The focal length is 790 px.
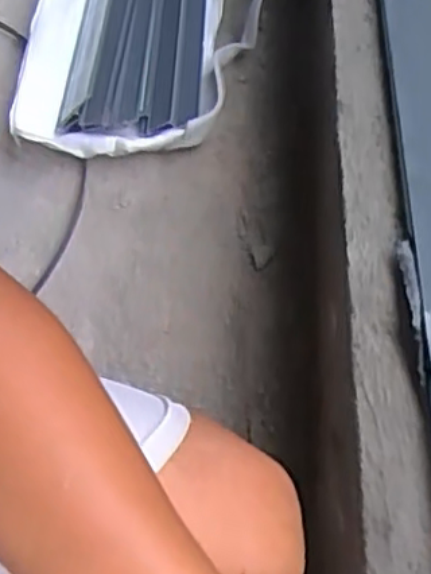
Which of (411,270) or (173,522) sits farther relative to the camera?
(411,270)

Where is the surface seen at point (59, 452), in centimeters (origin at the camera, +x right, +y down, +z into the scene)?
(-7.5, 7.9, 39.4)

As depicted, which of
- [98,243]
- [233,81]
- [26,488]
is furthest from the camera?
[233,81]

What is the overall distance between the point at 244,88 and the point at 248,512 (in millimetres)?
765

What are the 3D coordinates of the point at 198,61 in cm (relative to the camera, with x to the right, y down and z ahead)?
(-2.5, -33.5, 115.1)

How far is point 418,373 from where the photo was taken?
638 mm

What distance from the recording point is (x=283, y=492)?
545mm

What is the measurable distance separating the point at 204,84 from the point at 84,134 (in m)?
0.207

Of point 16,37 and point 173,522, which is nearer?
point 173,522

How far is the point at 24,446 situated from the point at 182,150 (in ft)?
2.387

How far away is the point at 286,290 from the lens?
945 millimetres

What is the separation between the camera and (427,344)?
0.638m

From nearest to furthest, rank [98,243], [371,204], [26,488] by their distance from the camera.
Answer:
[26,488] → [371,204] → [98,243]

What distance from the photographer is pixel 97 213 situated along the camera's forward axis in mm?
1020

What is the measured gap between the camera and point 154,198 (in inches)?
41.07

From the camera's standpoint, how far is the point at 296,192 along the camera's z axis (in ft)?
3.416

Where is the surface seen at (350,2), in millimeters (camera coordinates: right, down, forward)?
(160, -335, 906)

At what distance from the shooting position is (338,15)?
2.942ft

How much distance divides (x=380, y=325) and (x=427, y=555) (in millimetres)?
186

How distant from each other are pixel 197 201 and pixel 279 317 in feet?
0.701

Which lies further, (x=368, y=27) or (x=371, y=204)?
(x=368, y=27)

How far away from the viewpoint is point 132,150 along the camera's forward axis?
1050 mm

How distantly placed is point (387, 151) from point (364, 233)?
11.0cm
